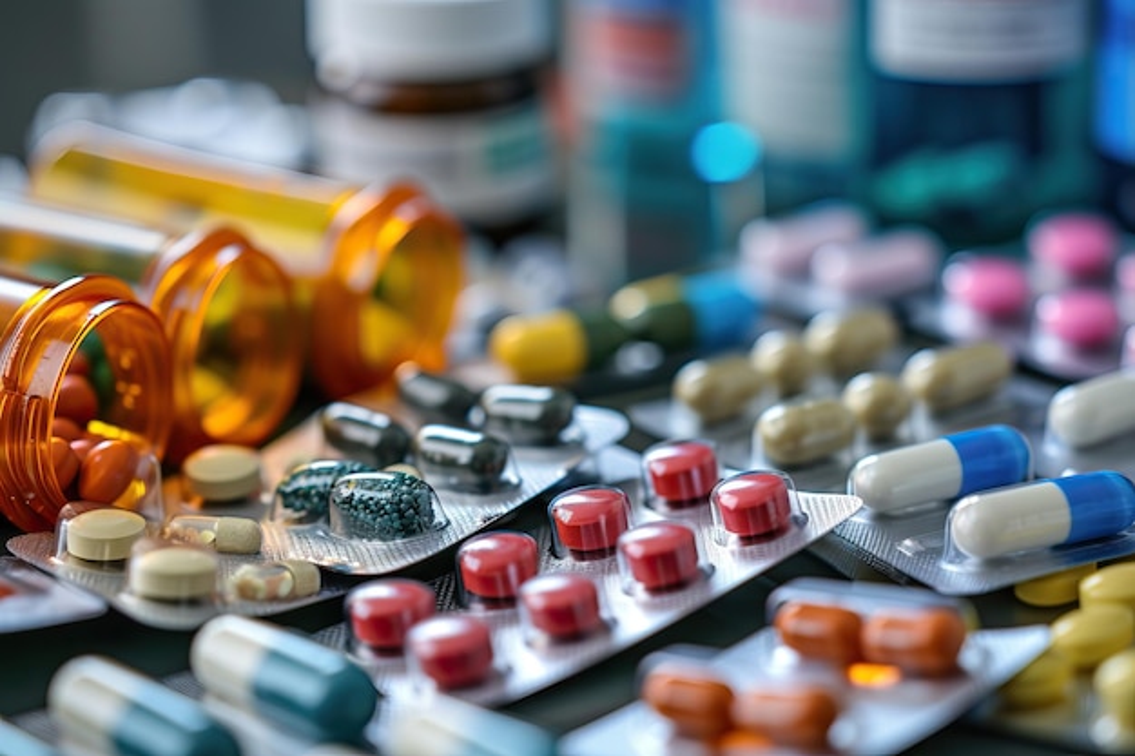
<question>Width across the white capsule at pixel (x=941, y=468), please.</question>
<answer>about 0.007 metres</answer>
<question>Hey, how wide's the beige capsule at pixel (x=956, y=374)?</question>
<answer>about 0.008 metres</answer>
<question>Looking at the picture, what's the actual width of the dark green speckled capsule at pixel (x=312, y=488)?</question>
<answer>about 0.006 metres</answer>
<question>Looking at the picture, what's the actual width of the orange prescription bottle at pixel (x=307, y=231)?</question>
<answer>about 0.027 metres</answer>
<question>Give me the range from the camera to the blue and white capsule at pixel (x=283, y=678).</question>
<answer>about 0.255 metres</answer>
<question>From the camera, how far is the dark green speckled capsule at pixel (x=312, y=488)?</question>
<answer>about 0.299 metres</answer>
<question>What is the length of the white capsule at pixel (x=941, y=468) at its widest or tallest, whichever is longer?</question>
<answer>about 0.021 metres</answer>
